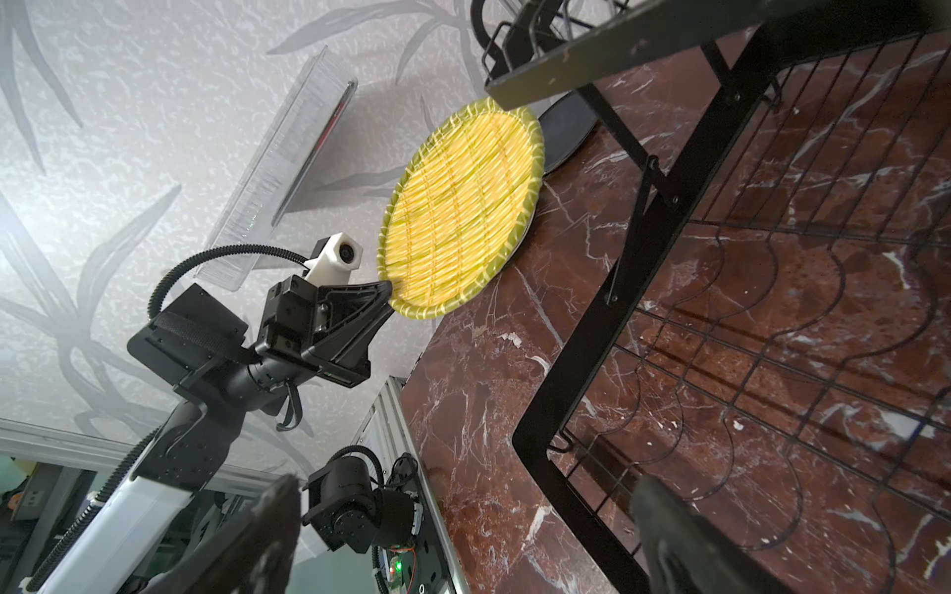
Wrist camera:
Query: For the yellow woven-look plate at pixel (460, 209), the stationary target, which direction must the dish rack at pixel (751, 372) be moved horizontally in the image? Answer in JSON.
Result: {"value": "left"}
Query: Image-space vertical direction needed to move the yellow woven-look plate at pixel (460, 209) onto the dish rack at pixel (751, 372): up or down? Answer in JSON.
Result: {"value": "down"}
